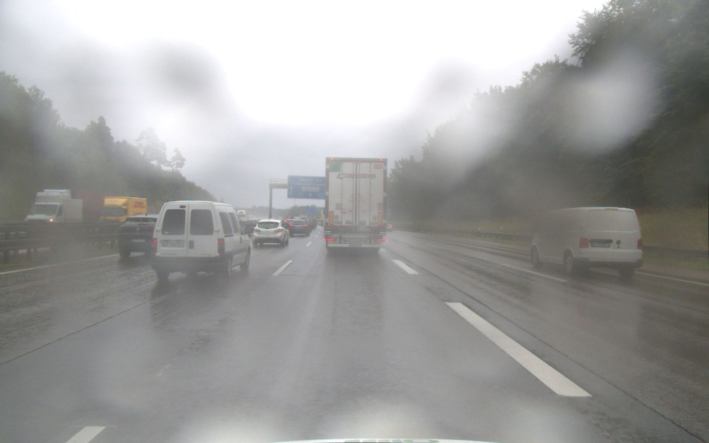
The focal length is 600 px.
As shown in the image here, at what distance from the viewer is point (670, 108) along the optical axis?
37095 mm

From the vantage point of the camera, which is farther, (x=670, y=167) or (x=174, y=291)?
(x=670, y=167)

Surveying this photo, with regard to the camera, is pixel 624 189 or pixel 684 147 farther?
pixel 624 189

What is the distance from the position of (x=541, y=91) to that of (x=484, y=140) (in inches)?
574

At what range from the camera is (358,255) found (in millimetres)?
25004

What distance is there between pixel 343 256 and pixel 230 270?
1069cm

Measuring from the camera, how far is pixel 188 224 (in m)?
13.9

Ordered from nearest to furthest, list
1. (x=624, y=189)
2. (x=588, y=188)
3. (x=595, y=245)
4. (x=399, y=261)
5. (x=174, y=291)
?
1. (x=174, y=291)
2. (x=595, y=245)
3. (x=399, y=261)
4. (x=624, y=189)
5. (x=588, y=188)

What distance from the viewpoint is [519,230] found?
51915 mm

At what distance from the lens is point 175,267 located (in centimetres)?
1377

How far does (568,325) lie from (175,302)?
8.82 m

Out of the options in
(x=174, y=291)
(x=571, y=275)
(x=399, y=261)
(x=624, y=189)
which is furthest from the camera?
(x=624, y=189)

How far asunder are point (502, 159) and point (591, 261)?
2033 inches

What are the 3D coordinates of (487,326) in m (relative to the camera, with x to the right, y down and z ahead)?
(1.84, 1.49, 8.61)

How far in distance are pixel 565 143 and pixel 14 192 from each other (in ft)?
225

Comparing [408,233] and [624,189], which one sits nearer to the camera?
[408,233]

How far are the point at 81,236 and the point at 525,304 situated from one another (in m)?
18.4

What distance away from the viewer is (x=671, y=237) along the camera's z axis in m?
28.8

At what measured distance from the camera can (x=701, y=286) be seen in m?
14.4

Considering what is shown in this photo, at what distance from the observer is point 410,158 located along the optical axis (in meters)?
24.9

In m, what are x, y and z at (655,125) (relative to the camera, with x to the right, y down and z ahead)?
(18.91, -5.67, 38.21)

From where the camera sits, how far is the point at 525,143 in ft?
216

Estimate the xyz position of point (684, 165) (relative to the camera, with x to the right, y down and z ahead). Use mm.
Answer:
(19954, -3082, 36746)
